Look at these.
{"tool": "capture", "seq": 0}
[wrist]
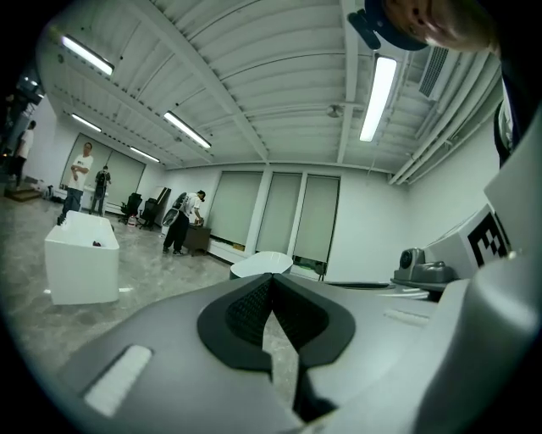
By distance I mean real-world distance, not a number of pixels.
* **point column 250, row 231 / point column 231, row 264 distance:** 98cm.
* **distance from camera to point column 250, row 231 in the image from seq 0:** 301cm.
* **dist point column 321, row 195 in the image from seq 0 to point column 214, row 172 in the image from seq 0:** 331cm.
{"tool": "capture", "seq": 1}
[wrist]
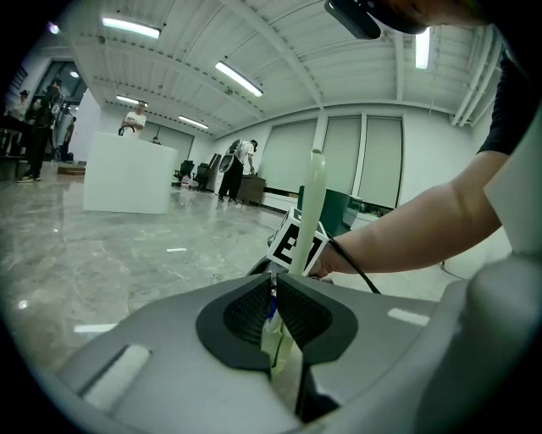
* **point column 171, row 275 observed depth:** 34cm.
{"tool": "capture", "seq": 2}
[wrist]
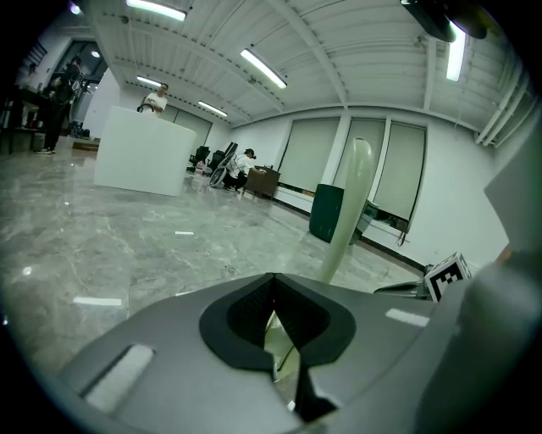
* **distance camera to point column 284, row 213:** 201cm.
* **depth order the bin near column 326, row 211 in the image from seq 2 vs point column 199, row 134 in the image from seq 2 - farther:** Point column 199, row 134 in the image from seq 2.
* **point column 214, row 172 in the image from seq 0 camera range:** 382cm.
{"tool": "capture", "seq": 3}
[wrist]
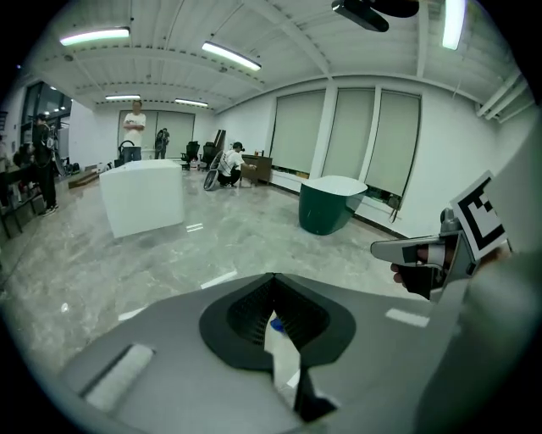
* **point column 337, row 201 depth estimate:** 113cm.
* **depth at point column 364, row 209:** 200cm.
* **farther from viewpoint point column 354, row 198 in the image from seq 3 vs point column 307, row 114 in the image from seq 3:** Point column 307, row 114 in the image from seq 3.
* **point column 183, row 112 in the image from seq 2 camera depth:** 405cm.
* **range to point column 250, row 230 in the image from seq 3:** 128cm.
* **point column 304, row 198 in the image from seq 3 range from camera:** 133cm.
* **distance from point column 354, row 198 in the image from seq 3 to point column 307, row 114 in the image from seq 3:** 246cm.
